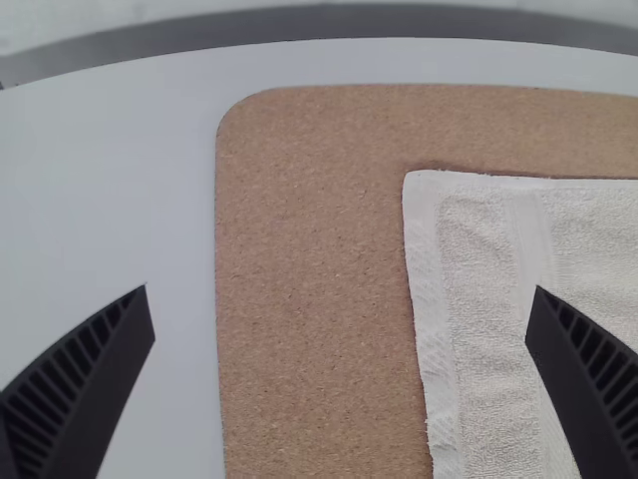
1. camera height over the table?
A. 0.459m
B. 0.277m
B
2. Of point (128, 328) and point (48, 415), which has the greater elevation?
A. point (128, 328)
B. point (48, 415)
B
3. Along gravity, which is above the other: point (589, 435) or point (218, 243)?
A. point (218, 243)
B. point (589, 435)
B
